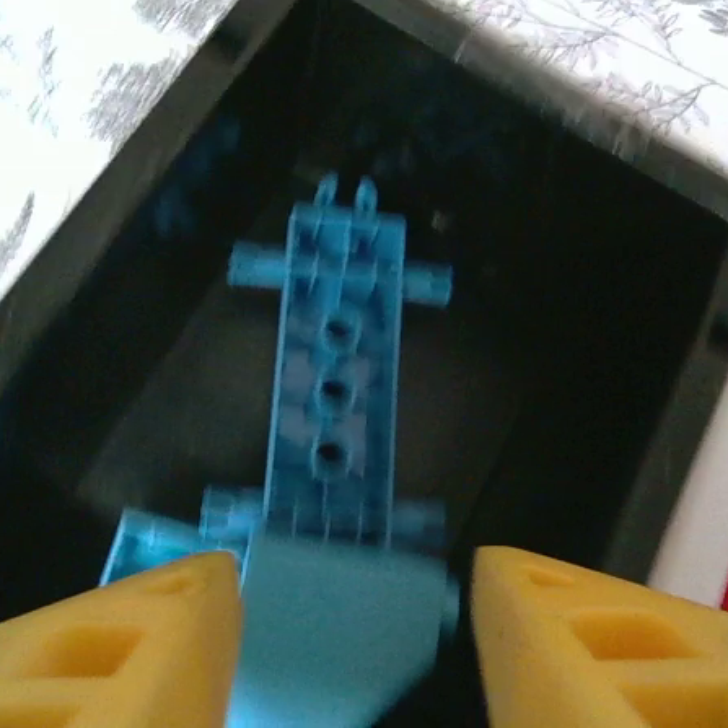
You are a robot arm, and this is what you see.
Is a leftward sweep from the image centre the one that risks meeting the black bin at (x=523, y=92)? No.
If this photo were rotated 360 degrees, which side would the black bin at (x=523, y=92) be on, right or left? Right.
